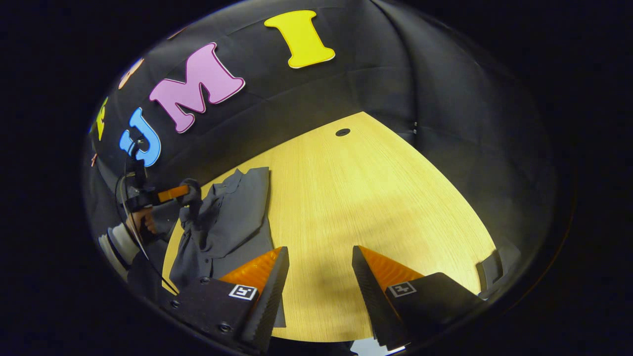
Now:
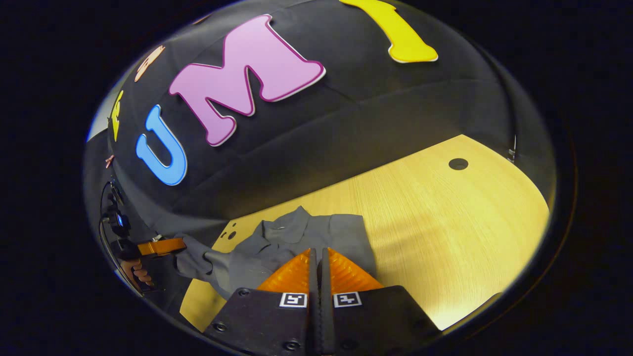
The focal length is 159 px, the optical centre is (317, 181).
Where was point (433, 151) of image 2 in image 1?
[332, 125]
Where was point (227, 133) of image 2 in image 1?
[189, 124]
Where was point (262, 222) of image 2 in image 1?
[213, 185]
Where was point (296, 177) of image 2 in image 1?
[234, 150]
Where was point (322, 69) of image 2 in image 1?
[243, 82]
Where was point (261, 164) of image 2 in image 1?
[211, 143]
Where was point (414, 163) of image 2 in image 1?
[313, 135]
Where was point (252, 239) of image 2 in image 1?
[208, 198]
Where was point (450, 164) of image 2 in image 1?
[336, 133]
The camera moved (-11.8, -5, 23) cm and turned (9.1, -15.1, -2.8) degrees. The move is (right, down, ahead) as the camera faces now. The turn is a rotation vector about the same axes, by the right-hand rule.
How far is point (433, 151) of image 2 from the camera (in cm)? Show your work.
Match in image 1: (332, 125)
Lens distortion: too large to triangulate
Estimated depth ≈ 37.3 cm
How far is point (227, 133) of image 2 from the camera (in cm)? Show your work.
Match in image 1: (189, 124)
Lens distortion: too large to triangulate
Estimated depth ≈ 34.6 cm
